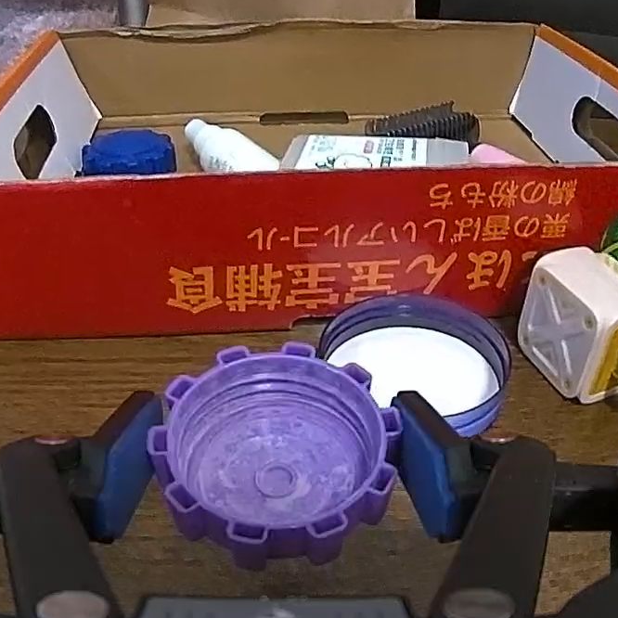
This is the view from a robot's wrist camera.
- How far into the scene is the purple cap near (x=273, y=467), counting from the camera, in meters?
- 0.136 meters, roughly.
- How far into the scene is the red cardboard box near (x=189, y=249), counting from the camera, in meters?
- 0.240 meters, roughly.
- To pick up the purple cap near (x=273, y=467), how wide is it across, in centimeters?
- 4.7 centimeters or so.
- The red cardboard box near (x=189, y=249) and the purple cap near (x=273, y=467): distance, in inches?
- Roughly 4.6 inches.
